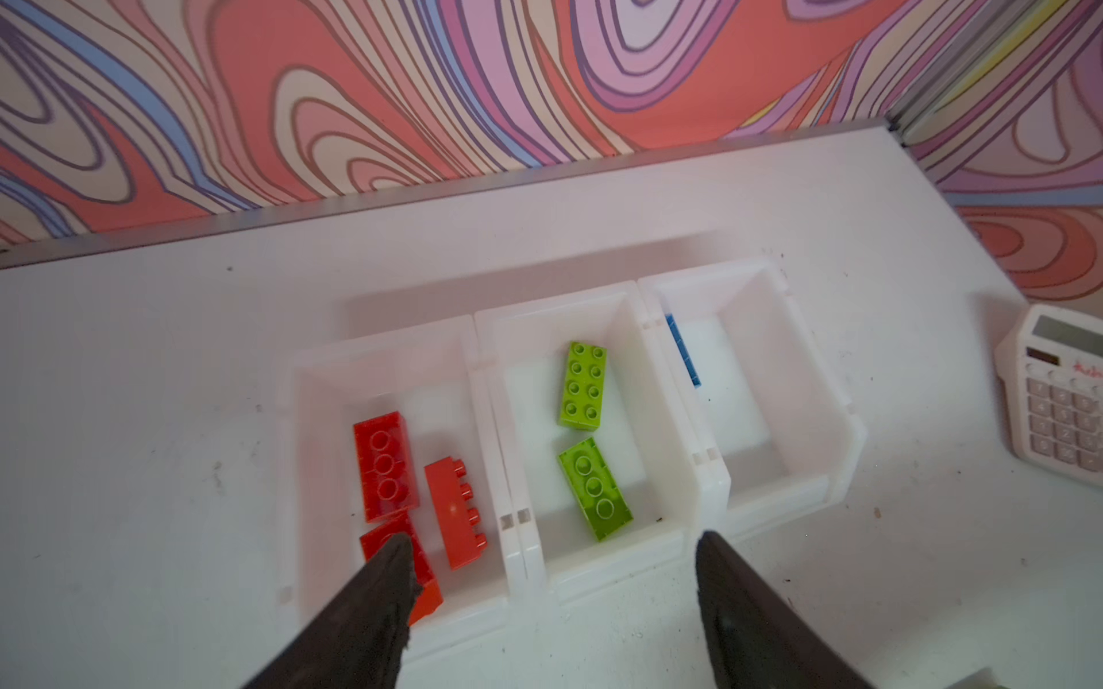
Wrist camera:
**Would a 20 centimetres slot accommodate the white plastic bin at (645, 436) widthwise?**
yes

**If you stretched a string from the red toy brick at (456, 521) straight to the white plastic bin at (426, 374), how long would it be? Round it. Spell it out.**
ten centimetres

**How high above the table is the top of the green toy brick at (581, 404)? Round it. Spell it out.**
three centimetres

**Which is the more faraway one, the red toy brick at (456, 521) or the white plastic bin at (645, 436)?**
the white plastic bin

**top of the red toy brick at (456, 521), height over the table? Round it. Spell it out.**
four centimetres

